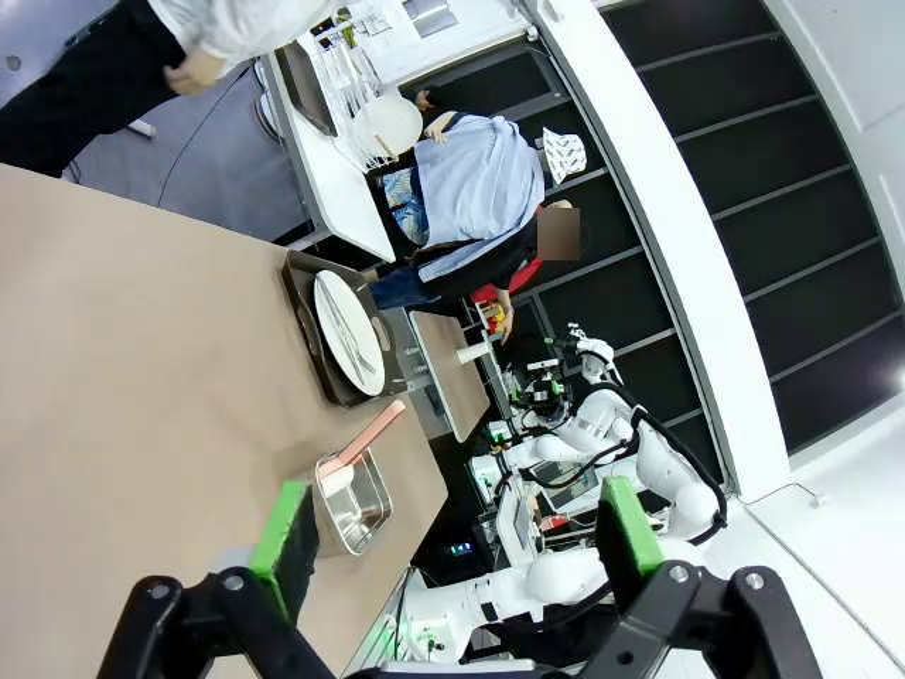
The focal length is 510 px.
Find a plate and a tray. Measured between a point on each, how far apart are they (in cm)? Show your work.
Plate: at (328, 282), depth ≈ 94.6 cm
Tray: at (300, 269), depth ≈ 87.8 cm
Difference across the image ≈ 3.9 cm
Depth difference = 94.6 - 87.8 = 6.8 cm
Straight-line distance = √(difference across the image² + depth difference²) = √(3.9² + 6.8²) = 7.8 cm
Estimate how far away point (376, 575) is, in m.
0.700
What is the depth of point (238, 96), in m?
2.854
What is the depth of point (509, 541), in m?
2.136
